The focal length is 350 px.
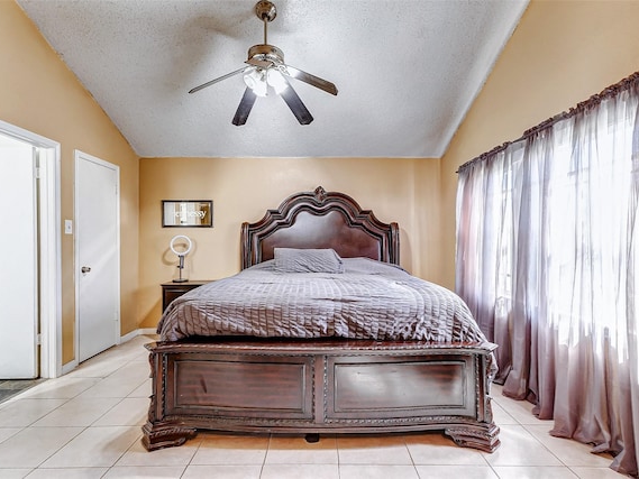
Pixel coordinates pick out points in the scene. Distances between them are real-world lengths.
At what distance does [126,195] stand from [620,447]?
494 cm

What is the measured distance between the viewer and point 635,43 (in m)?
1.77

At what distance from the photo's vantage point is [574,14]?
2.21m

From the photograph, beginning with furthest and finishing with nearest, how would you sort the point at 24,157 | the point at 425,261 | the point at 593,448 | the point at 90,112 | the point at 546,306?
the point at 425,261, the point at 90,112, the point at 24,157, the point at 546,306, the point at 593,448

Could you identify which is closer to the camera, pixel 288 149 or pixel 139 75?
pixel 139 75

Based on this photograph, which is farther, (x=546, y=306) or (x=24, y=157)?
(x=24, y=157)

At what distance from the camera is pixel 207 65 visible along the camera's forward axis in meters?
3.29

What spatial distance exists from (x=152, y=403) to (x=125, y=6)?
295 centimetres

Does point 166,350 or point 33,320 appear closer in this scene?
point 166,350

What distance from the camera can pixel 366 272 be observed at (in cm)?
362

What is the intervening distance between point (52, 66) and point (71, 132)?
22.3 inches

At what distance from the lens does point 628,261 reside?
1691 millimetres

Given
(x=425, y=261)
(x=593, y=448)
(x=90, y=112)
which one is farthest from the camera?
(x=425, y=261)

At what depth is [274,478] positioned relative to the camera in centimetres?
180

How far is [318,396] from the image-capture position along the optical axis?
2013mm

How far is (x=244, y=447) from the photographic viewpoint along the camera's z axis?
208cm

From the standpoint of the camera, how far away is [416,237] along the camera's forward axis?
14.9ft

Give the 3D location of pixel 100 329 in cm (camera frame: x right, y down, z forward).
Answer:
(-232, 96, 383)

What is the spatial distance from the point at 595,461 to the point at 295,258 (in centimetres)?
286

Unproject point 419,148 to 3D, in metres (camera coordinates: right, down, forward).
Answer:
(1.26, -1.14, 4.37)

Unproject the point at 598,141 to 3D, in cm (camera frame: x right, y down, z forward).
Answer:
(157, -55, 191)

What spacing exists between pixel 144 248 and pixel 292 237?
1.93 meters

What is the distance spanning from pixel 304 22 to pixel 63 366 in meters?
3.68
